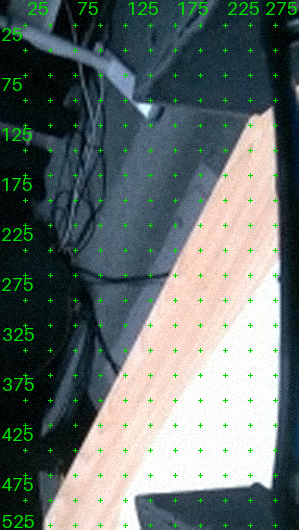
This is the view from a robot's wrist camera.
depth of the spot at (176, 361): 0.56 metres
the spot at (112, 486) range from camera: 0.61 metres
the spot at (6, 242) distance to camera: 2.02 metres
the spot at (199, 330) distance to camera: 0.54 metres
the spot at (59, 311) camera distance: 1.91 metres
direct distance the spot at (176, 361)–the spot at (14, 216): 1.81 metres
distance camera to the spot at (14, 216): 2.26 metres
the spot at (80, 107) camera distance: 2.23 metres
